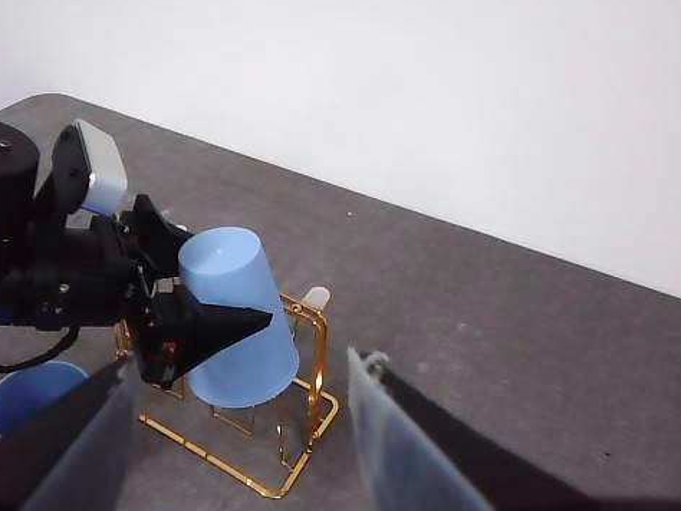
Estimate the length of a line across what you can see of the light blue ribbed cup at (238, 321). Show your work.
Physical span ≈ 12.8 cm
Endpoints: (231, 228), (246, 406)
Apparent span = √((246 - 231)² + (406 - 228)²) = 179 px
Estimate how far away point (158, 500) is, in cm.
56.4
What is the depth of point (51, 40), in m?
1.096
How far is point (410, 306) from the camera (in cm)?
76.2
